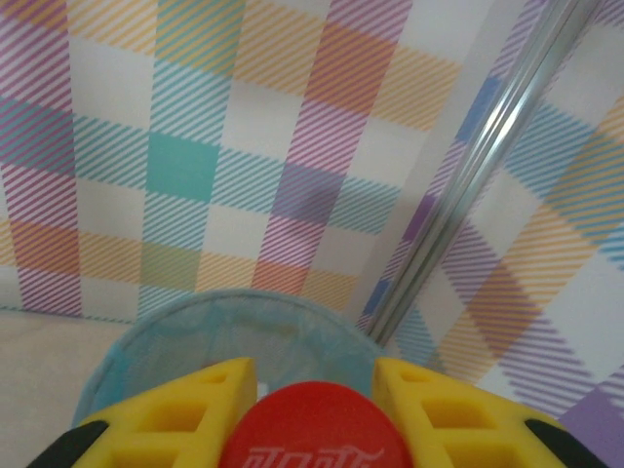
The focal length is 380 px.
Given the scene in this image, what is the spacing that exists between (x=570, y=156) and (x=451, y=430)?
45.5 centimetres

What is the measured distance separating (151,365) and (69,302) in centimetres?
39.2

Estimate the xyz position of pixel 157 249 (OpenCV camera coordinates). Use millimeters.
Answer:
(-227, 21, 580)

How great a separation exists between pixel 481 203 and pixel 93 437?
0.552 metres

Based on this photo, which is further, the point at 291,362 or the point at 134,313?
the point at 134,313

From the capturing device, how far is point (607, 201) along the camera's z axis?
0.366 meters

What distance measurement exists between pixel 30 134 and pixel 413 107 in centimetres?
47.6

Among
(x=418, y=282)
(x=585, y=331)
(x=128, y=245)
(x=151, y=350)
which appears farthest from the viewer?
(x=418, y=282)

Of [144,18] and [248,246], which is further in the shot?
[248,246]

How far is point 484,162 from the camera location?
51.6cm

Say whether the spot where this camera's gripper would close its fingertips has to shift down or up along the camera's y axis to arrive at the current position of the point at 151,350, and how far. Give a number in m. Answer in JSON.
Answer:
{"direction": "down", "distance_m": 0.061}

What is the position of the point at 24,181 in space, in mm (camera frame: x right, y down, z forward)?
(-369, -70, 496)

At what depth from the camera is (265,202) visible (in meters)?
0.551

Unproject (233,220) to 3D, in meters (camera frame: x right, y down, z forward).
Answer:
(-0.109, -0.021, 0.564)

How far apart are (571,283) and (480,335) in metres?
0.142

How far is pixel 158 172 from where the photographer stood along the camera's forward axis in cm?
50.7

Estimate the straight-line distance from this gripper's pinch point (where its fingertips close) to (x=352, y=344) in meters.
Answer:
0.295

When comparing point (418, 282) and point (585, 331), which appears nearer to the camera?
point (585, 331)

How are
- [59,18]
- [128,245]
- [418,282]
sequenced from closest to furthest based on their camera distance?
1. [59,18]
2. [128,245]
3. [418,282]

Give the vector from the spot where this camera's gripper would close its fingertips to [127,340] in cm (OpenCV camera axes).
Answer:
(-14.3, 4.8, 20.6)

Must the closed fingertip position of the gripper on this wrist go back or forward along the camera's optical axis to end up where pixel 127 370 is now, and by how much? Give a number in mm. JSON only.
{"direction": "forward", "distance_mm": 208}

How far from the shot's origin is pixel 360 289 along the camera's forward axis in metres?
0.672

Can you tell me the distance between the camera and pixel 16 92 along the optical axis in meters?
0.433

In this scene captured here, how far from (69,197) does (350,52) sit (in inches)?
16.23

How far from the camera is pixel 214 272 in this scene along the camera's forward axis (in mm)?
617

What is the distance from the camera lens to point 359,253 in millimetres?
624

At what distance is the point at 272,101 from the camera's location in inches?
18.43
